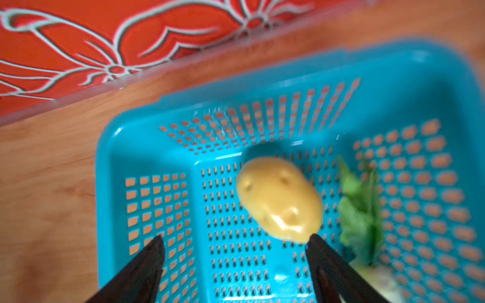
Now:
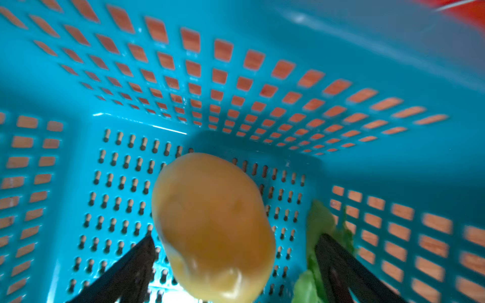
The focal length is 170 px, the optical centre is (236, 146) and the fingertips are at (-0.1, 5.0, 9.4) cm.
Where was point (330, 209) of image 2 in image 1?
[364, 159]
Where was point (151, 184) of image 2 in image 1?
[233, 190]
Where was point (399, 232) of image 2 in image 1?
[413, 148]
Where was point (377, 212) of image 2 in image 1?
[395, 142]
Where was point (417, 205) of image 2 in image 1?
[415, 121]
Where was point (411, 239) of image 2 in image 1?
[422, 148]
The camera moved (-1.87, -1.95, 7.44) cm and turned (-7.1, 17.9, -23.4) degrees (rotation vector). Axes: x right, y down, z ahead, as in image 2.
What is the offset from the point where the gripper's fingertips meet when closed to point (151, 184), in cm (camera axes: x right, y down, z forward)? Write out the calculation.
In image 1: (233, 190)
Lens distortion: small, but non-square pixels can throw off triangulation
Estimated depth ~ 13.2 cm
Right of the camera ~ -6.6 cm
Down from the camera ~ 2.8 cm
Offset = (right, down, depth) - fingertips = (-6.6, 2.8, 13.2) - (-0.1, 5.0, 9.4) = (-6.5, -2.2, 3.8) cm
Would the fingertips close on that exact spot? no
